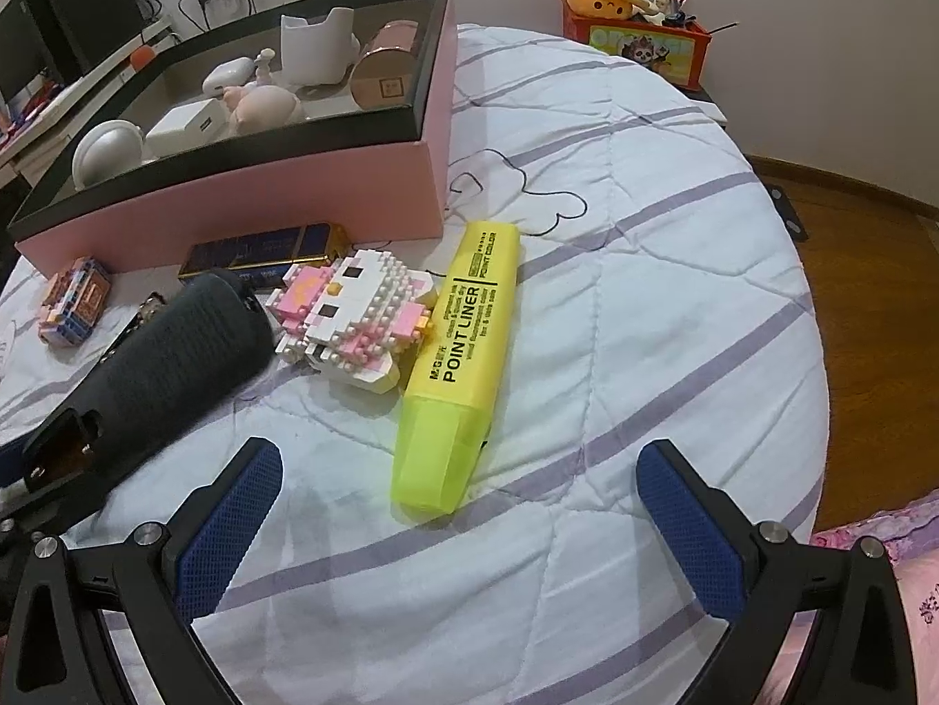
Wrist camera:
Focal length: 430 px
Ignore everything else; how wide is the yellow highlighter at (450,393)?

The physical width of the yellow highlighter at (450,393) comes out to 25 mm.

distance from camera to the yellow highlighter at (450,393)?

The range from the camera to the yellow highlighter at (450,393) is 118 mm.

